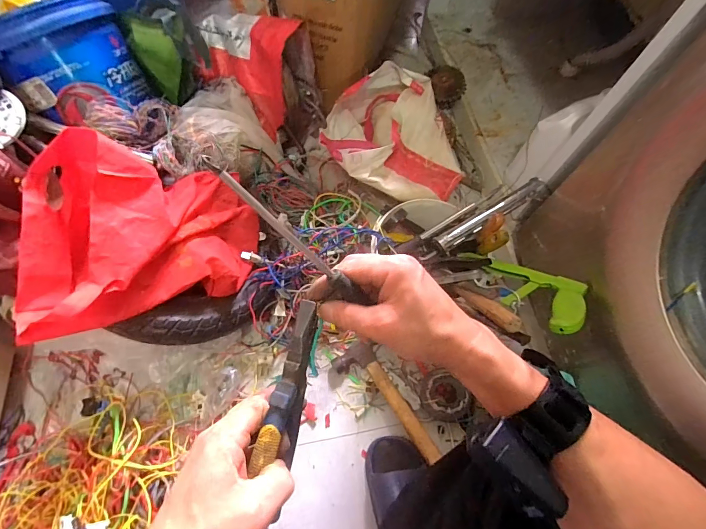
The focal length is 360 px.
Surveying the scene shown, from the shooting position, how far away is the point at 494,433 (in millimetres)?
249

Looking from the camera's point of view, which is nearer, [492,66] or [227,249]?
[227,249]

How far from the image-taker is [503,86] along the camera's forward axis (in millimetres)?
1026

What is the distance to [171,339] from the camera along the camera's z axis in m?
0.609

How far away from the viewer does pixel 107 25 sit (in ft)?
2.394

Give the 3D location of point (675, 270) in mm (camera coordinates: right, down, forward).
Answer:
(394, 7, 444)

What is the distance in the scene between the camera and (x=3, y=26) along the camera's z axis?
61.6 centimetres

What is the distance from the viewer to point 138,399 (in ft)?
2.272

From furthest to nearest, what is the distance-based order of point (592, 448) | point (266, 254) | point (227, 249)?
point (266, 254)
point (227, 249)
point (592, 448)

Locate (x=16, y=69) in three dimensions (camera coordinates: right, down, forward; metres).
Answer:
(-0.600, -0.347, 0.645)

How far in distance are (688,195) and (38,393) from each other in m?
1.085

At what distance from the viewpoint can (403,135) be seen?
89.3cm

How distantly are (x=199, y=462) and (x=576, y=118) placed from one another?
79.8 cm

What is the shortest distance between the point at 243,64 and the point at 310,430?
0.814 meters

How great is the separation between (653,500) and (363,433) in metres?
0.541

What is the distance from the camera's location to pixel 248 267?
71.0 centimetres

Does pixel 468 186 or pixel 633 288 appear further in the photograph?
pixel 468 186

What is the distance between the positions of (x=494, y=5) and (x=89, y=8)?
1.084m

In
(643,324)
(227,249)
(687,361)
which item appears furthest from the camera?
(227,249)

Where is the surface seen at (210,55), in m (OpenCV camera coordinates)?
(-0.338, -0.494, 0.857)

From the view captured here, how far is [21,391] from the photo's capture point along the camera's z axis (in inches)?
27.47

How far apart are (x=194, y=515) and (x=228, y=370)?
474 mm
